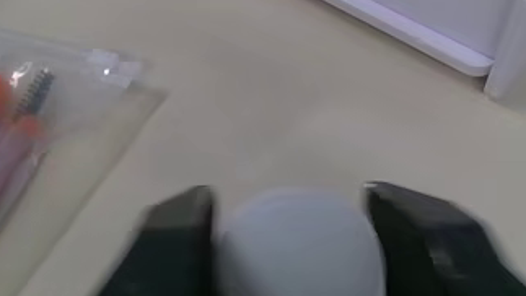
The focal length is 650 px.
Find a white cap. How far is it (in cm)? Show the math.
Position in the image: (298, 251)
Opposite edges: (219, 270), (383, 270)
Size in the image = 383 - 219 = 164 px
Actual size ~ 2.1 cm
Distance = focal length * actual size / size in the image = 650 * 2.1 / 164 = 8.3 cm
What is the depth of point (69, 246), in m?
0.204
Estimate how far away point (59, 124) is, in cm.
23.4
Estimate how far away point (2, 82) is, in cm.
24.1
